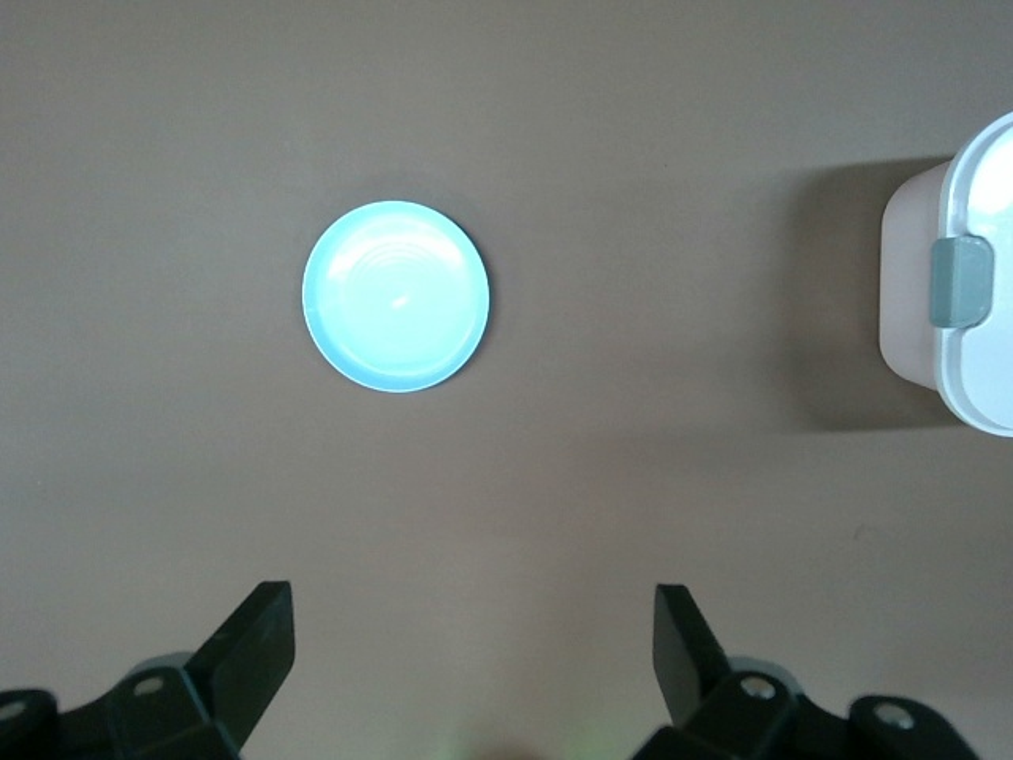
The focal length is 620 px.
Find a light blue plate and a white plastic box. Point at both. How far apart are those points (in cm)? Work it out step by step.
Light blue plate: pixel (396, 284), depth ≈ 60.7 cm
White plastic box: pixel (947, 220), depth ≈ 43.8 cm
Gap across the image ≈ 42.8 cm
Depth gap = 60.7 − 43.8 = 16.9 cm
Distance = √(gap across the image² + depth gap²) = √(42.8² + 16.9²) = 46.0 cm
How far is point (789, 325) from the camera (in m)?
0.600
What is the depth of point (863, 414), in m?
0.610
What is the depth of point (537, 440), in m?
0.632
